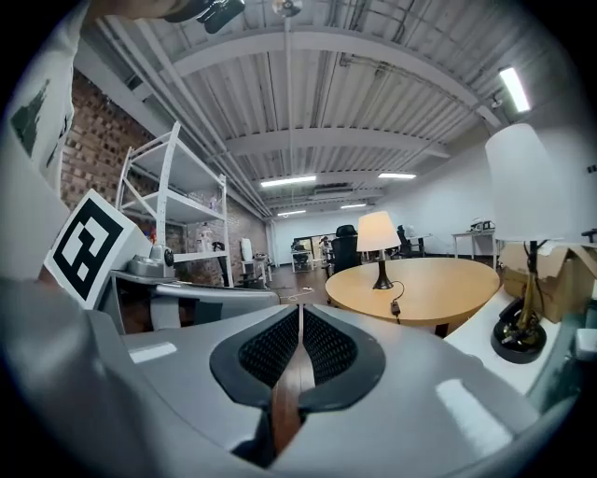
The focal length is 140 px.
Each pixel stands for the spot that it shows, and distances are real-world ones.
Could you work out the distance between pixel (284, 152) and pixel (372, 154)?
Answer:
2.23 meters.
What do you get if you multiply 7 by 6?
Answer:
42
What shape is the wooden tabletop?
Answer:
Round
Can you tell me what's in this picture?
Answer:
It's a fisheye view of a large workspace with a brick wall, white metal shelves, tables, lamps and office chairs, with a dark gripper in the foreground.
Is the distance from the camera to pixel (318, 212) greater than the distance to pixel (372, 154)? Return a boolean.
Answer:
True
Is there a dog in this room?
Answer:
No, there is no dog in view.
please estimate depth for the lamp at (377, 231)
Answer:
0.57 meters.
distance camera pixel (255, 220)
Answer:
5.09 meters.
